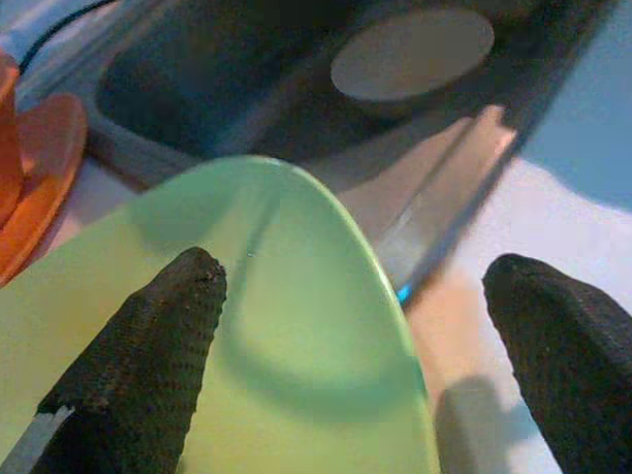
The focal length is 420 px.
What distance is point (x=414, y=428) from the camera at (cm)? Depth: 8.9 centimeters.
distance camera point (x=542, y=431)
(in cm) The camera is 7.7 centimeters from point (x=542, y=431).
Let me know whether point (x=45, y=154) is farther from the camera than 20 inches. nope
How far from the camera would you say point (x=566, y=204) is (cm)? 15.3 centimeters from the camera.
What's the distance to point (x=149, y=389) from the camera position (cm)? Approximately 6.5 centimeters.
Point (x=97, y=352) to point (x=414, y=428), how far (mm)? Roughly 64 millimeters in a straight line.
